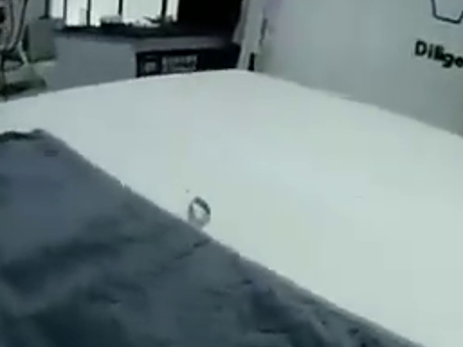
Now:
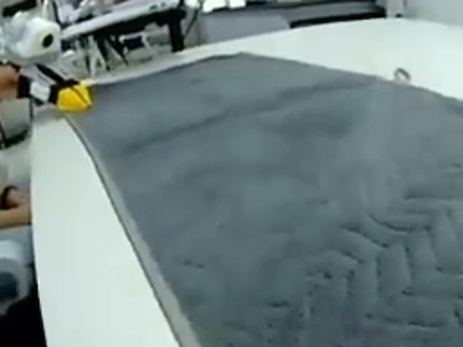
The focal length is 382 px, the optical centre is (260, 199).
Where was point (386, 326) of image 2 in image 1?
out of view
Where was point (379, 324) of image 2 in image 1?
out of view
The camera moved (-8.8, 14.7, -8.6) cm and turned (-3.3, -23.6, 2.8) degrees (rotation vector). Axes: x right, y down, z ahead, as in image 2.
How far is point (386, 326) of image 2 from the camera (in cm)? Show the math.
Match in image 1: out of view, so can't triangulate
Depth by eye ≈ 13.8 cm
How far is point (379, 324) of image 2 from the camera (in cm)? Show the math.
Match in image 1: out of view, so can't triangulate
Depth by eye ≈ 13.9 cm
